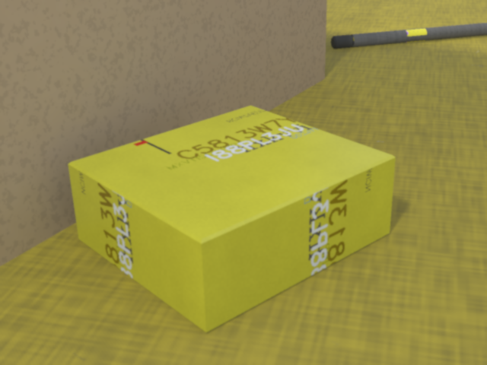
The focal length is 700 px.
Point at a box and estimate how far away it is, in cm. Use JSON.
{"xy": [231, 209], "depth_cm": 19.8}
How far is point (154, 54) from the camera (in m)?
0.27
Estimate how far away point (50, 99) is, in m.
0.23
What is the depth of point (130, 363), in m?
0.18
